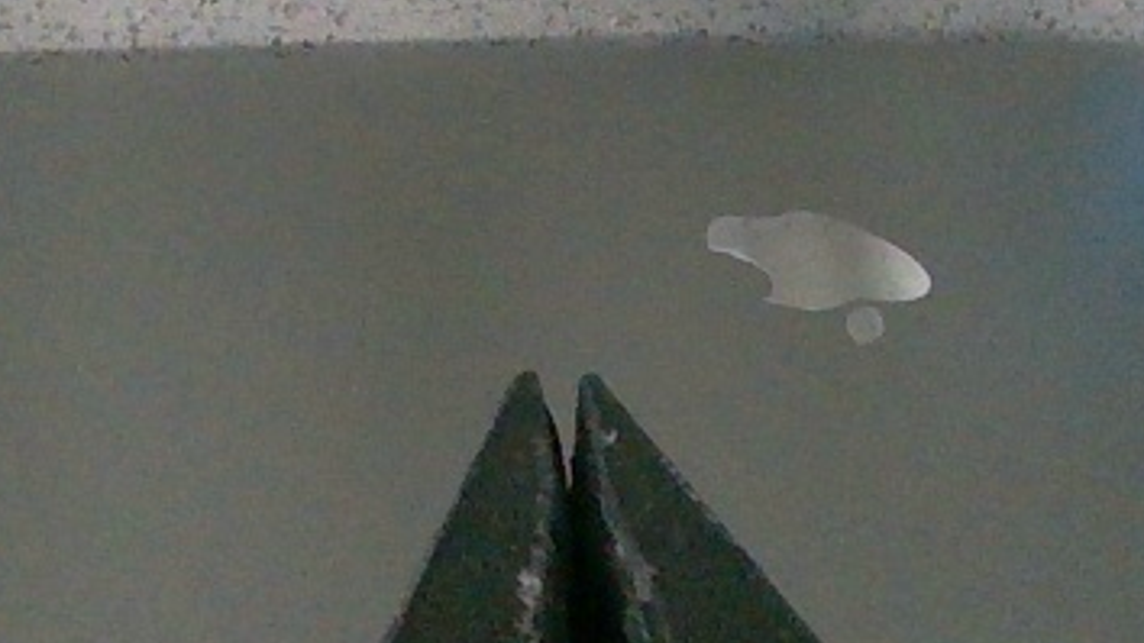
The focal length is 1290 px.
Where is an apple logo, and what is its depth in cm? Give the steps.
Position in the image: (825, 263)
Opposite edges: (717, 217), (895, 303)
Size in the image = sqrt((895 - 717)**2 + (303 - 217)**2) = 198 px
Actual size ~ 4.5 cm
Depth = focal length * actual size / size in the image = 1290 * 4.5 / 198 = 29.3 cm
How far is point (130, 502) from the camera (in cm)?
22.9
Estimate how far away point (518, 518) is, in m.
0.08
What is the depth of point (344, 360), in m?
0.25
